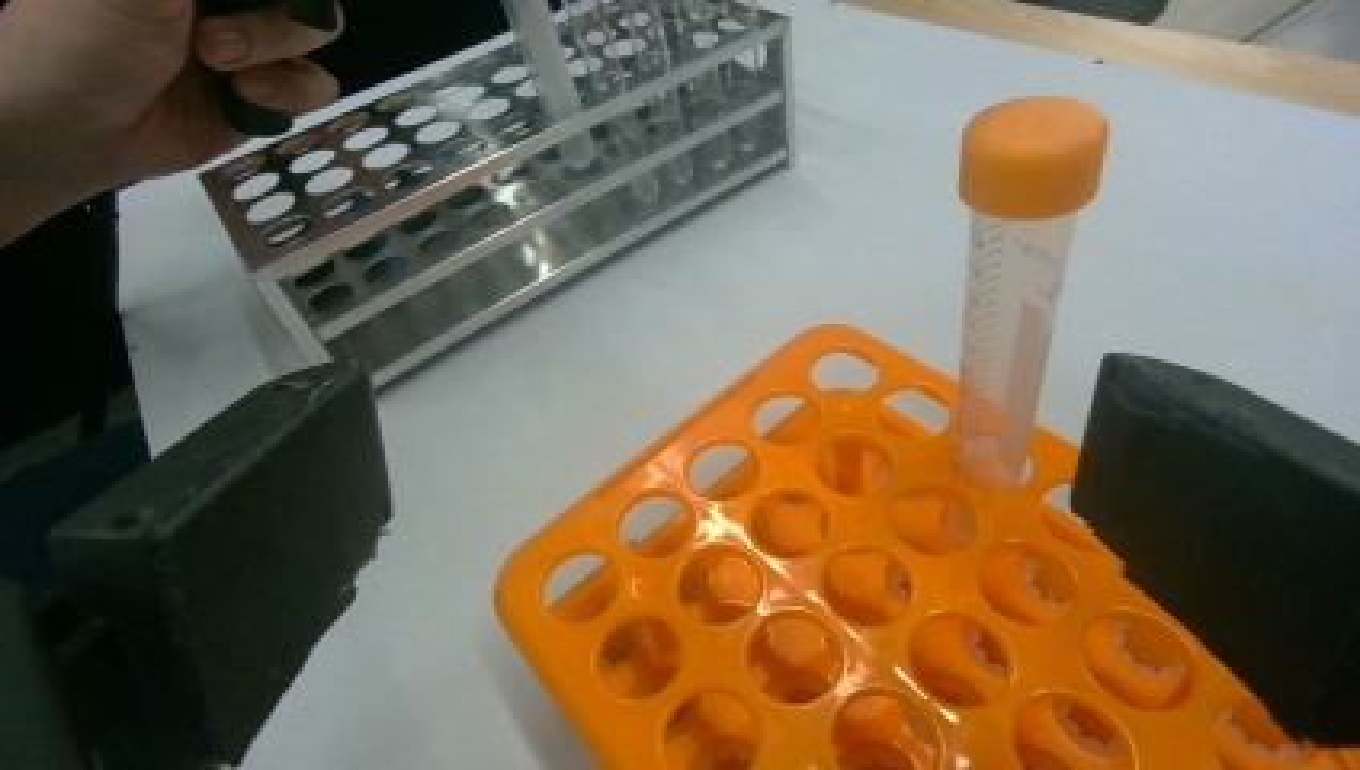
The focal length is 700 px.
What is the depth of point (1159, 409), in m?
0.071
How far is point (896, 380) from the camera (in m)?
0.184
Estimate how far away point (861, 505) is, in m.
0.160
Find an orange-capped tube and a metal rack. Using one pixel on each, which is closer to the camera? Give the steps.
Orange-capped tube: at (1031, 165), depth ≈ 10.3 cm
Metal rack: at (399, 283), depth ≈ 26.6 cm
Depths: 10.3 < 26.6
Closer: orange-capped tube
